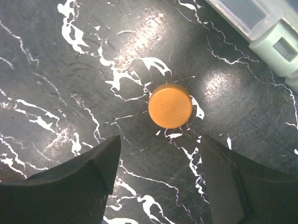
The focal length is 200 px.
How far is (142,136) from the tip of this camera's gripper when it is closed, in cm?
5.6

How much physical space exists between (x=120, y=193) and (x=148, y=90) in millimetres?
122

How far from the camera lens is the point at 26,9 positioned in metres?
0.18

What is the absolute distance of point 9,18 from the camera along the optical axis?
0.18m

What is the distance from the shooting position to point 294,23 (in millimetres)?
60

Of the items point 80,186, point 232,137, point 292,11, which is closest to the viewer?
point 292,11

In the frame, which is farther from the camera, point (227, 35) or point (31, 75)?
point (31, 75)

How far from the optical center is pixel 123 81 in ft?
0.62

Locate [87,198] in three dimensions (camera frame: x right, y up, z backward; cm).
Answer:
(-2.6, -3.7, -8.7)

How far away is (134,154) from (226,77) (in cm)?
11.7

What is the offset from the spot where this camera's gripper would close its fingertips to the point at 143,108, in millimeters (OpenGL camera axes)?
(-13, 23, -45)

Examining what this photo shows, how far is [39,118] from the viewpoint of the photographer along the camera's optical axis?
0.21 m

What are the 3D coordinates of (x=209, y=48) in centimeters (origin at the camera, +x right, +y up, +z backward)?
(5.2, 5.5, -17.2)

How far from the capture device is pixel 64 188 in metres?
0.07

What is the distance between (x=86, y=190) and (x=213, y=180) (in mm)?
67

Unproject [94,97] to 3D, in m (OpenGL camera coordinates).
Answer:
(-0.052, 0.014, -0.196)

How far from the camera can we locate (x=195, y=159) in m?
0.20

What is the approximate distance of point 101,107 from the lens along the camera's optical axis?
198mm

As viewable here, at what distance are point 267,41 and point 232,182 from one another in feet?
0.18

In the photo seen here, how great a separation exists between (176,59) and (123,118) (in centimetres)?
7.6

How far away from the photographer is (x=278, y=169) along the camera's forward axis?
0.20 metres

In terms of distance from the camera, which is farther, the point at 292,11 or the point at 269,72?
the point at 269,72

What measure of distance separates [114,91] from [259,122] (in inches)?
5.55

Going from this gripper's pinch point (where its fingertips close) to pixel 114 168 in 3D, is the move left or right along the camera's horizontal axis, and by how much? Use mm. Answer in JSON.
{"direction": "left", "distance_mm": 31}

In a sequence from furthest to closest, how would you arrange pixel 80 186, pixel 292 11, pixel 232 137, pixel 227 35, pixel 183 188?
pixel 183 188 → pixel 232 137 → pixel 227 35 → pixel 80 186 → pixel 292 11

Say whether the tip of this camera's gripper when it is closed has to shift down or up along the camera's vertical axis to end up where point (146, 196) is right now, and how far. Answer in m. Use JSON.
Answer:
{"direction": "down", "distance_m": 0.073}

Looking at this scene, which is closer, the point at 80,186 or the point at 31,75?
the point at 80,186
